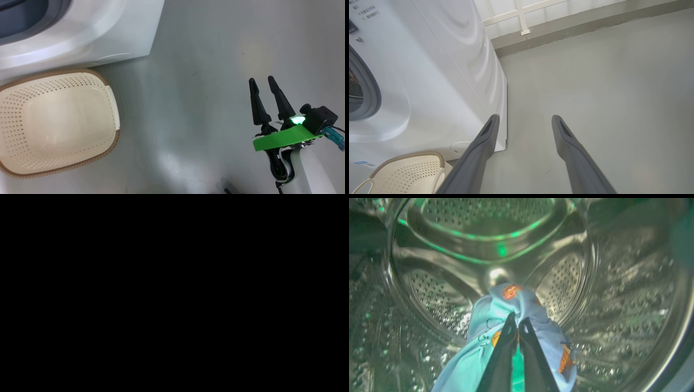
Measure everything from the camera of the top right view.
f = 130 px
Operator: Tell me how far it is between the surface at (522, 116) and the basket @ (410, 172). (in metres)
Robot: They're about 0.439 metres apart.
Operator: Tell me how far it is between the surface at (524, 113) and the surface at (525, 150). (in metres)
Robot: They're about 0.159 metres apart.
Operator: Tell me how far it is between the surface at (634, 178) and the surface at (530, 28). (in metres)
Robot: They're about 1.056 metres apart.
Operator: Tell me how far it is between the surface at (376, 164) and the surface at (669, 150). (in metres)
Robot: They're about 0.928 metres apart.
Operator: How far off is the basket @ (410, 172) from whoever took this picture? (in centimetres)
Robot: The basket @ (410, 172) sits about 43.5 centimetres away.
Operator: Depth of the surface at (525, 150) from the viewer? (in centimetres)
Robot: The camera is 43.7 centimetres from the surface at (525, 150).
